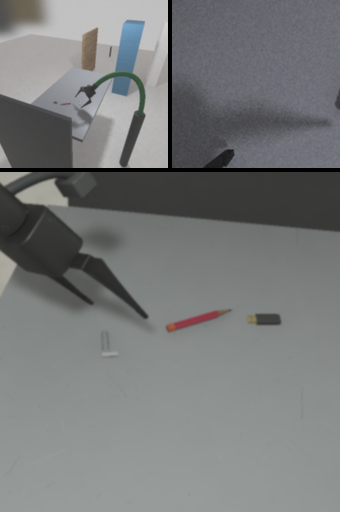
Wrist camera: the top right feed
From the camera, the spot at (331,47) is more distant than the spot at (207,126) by 4.2 centimetres.
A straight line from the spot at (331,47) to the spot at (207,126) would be 14.9 centimetres long.
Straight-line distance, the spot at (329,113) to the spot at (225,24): 13.7 centimetres.
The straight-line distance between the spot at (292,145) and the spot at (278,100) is 4.2 centimetres.
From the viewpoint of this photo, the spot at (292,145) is 18.3 centimetres away.
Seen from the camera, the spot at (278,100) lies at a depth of 19.7 centimetres.
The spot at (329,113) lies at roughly 19.6 centimetres from the camera.
